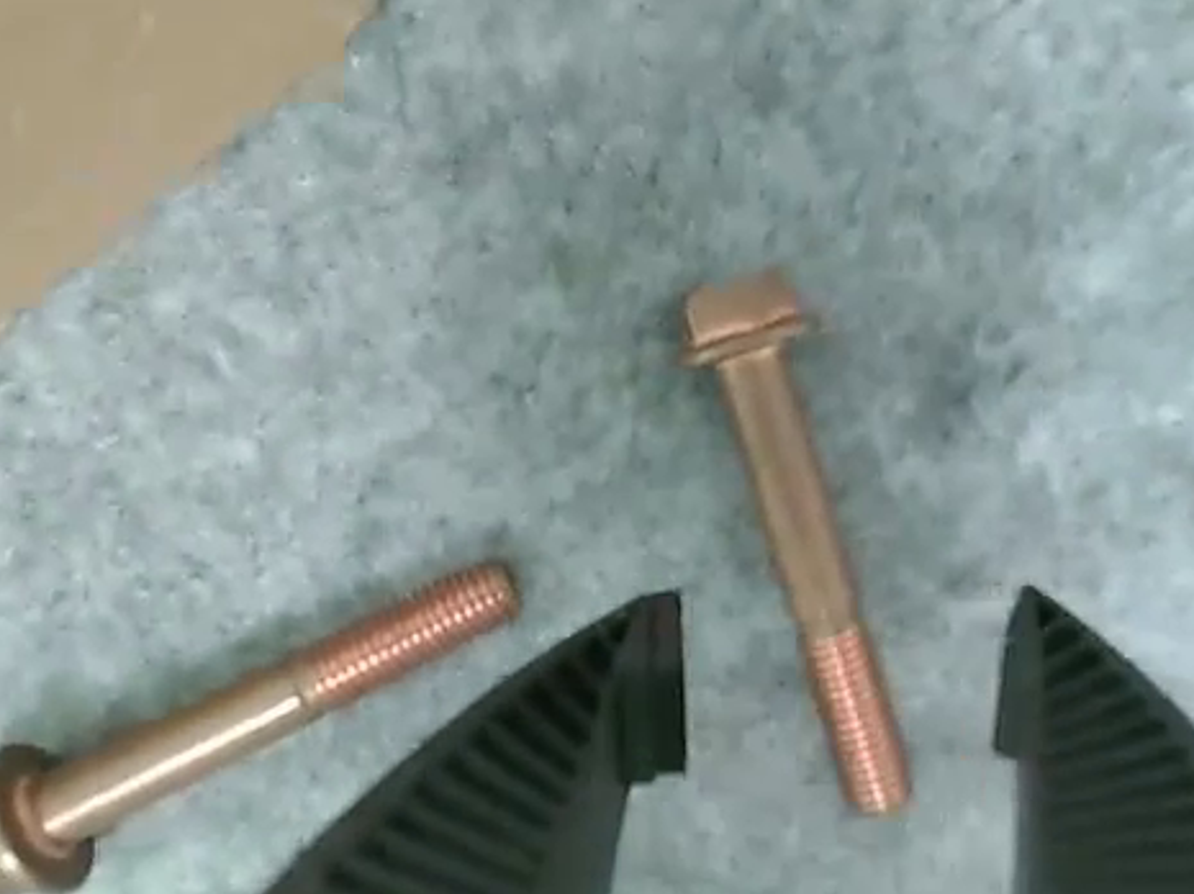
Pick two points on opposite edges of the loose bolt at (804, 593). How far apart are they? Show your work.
Physical size ≈ 7.3 cm
Edge pixels: (734, 282), (851, 803)
Size in pixels = √((851 − 734)² + (803 − 282)²) = 534 px
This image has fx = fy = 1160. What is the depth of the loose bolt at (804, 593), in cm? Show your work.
Distance from the camera = focal length × physical size ÷ size in pixels = 1160 × 7.3 ÷ 534 = 15.9 cm
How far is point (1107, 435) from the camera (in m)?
0.166
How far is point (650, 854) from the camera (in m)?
0.163
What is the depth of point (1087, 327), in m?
0.165
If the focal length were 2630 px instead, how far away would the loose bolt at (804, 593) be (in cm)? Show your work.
Distance from the camera = focal length × physical size ÷ size in pixels = 2630 × 7.3 ÷ 534 = 36.0 cm
